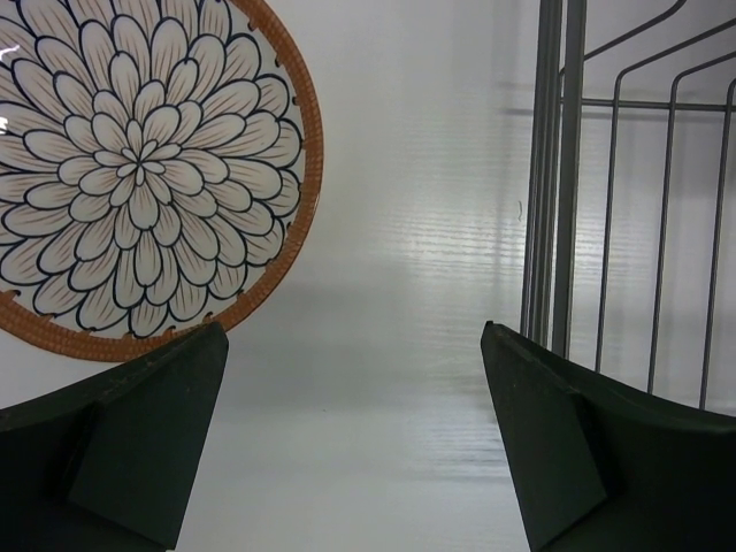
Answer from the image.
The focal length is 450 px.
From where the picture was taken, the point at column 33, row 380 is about 25.4 cm away.
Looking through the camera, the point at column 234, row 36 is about 22.5 cm away.
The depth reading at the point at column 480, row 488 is 26.6 cm.
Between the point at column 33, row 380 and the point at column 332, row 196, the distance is 20.0 cm.
